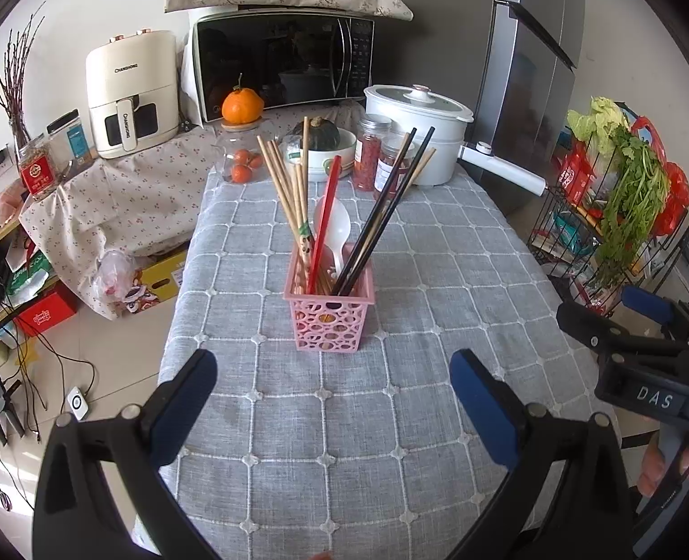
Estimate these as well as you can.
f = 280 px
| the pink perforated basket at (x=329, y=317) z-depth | 257 mm |
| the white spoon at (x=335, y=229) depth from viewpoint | 270 mm |
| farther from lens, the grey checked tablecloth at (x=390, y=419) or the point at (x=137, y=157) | the point at (x=137, y=157) |
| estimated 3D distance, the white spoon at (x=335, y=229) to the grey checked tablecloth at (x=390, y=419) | 201 mm |
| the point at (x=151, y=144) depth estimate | 469 mm |
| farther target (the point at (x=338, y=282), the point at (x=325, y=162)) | the point at (x=325, y=162) |
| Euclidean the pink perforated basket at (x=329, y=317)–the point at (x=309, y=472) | 153 mm |
